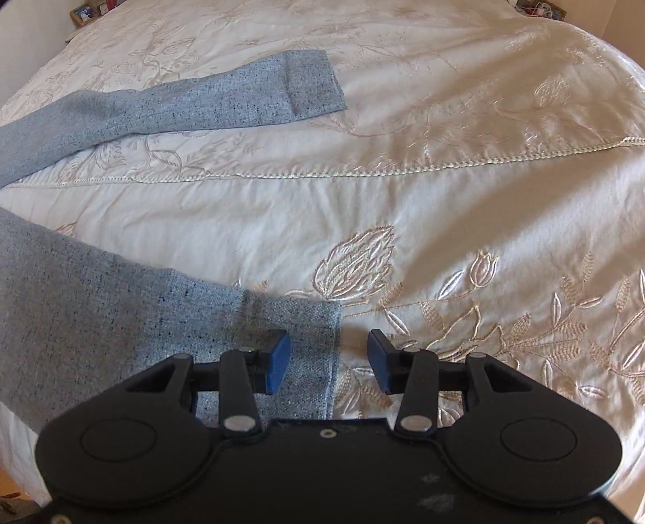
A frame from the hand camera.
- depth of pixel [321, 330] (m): 0.161
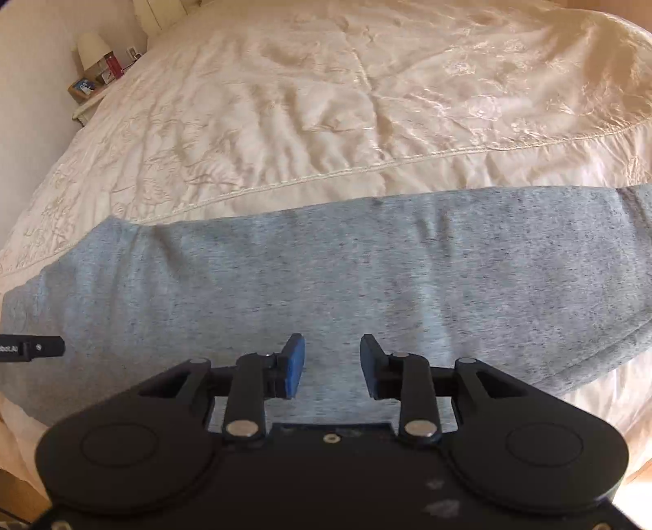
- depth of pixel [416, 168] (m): 0.260
